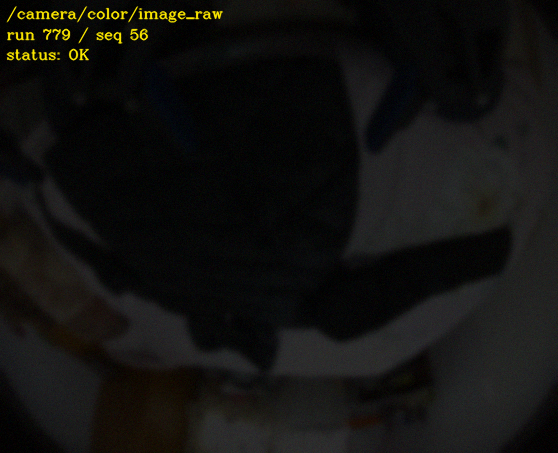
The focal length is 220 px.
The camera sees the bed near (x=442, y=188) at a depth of 24.1 cm.
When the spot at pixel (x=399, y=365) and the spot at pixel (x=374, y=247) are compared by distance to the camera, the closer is the spot at pixel (x=374, y=247).
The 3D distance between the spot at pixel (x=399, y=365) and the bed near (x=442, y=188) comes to 190.5 cm.
